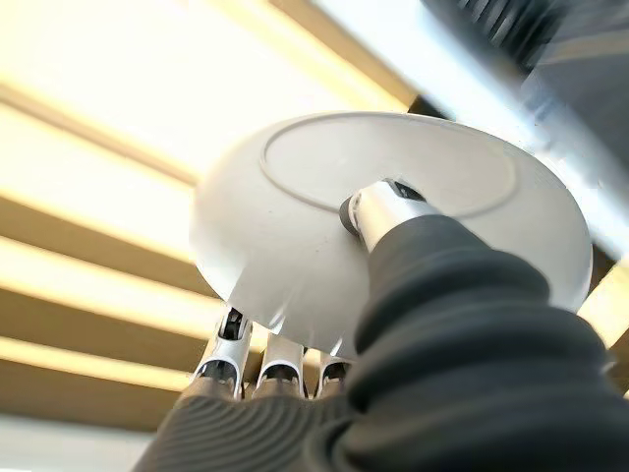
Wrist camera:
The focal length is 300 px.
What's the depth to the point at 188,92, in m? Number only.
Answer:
0.367
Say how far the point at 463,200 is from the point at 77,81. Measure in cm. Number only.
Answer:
41.5
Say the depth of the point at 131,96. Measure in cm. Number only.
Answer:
35.4
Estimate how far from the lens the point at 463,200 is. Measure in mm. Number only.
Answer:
126
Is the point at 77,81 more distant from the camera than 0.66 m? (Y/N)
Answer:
N
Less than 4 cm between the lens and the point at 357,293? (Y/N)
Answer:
N
